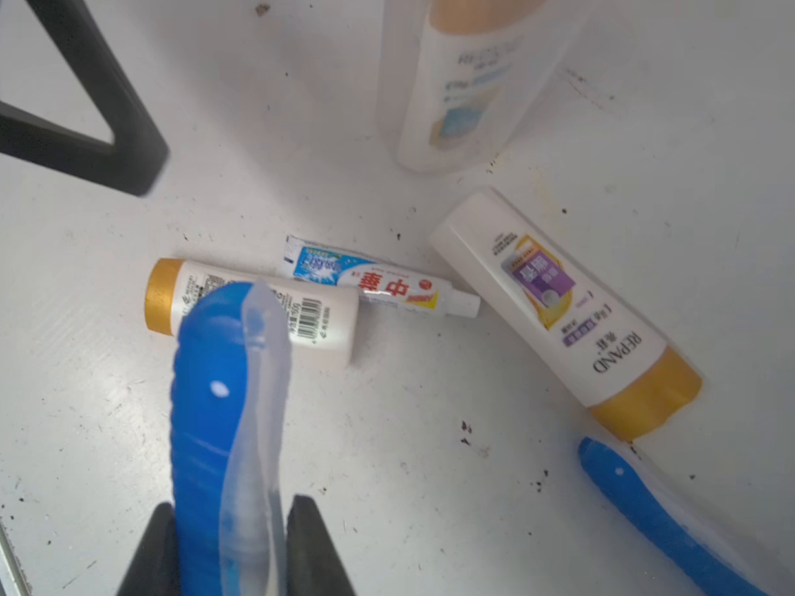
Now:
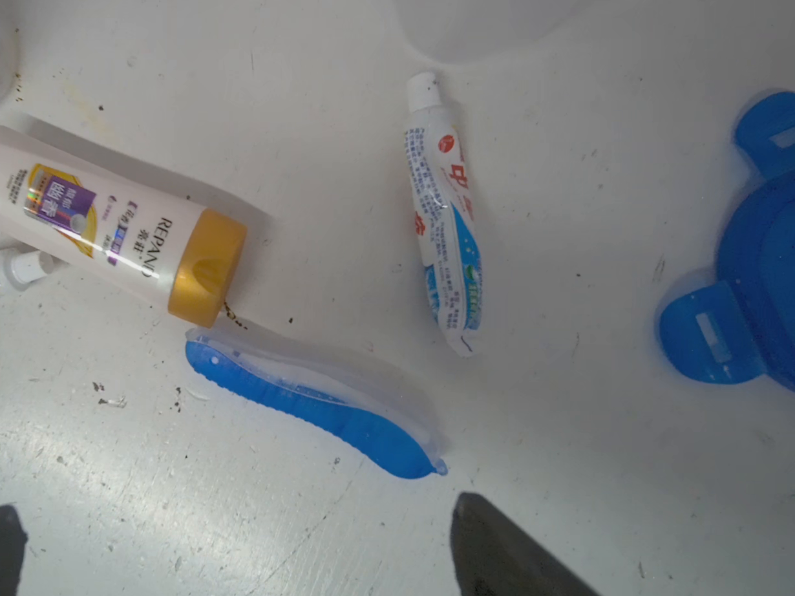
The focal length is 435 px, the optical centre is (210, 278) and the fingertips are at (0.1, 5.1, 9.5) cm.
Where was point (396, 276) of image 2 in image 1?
out of view
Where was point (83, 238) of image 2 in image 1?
[547, 311]
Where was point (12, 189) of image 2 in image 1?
[499, 244]
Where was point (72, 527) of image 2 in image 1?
[391, 528]
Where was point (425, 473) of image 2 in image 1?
out of view
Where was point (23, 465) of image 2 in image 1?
[366, 451]
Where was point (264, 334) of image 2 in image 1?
[660, 473]
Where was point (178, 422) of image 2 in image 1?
[533, 499]
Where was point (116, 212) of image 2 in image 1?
[590, 306]
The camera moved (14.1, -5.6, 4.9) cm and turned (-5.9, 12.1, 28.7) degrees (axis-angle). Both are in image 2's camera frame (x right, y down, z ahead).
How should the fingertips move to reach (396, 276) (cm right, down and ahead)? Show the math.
In image 1: out of view, so can't triangulate
Estimated depth ≈ 17.8 cm
Right of the camera = (x - centre x) · depth / focal length = (396 - 210) · 17.8 / 435 = 7.6 cm
Down from the camera = (y - centre y) · depth / focal length = (276 - 278) · 17.8 / 435 = -0.1 cm
From the fingertips = (right, down, depth) - fingertips = (7.6, -0.1, 17.8) - (0.1, 5.1, 9.5) = (7.5, -5.2, 8.3) cm
Between the fingers? no
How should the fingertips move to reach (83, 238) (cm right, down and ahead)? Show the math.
In image 1: (547, 311)
Lens distortion: small
Corrected for the turn = (547, 311) rotated by (5.9, -12.1, -28.7) degrees = (394, 139)
Parallax in x = 394 - 83 = 311 px
Pixels from centre = 394 - 210 = 184 px
Depth = (focal length · move right - pixels from centre · move ahead) / parallax = (435 · 14.1 - 184 · 4.9) / 311 = (6133.5 - 901.6) / 311 = 5231.9 / 311 = 16.8 cm
Right of the camera = (x - centre x) · depth / focal length = (83 - 210) · 16.8 / 435 = -4.9 cm
Down from the camera = (y - centre y) · depth / focal length = (238 - 278) · 16.8 / 435 = -1.5 cm
From the fingertips = (right, down, depth) - fingertips = (-4.9, -1.5, 16.8) - (0.1, 5.1, 9.5) = (-5.0, -6.6, 7.3) cm
Between the fingers? no
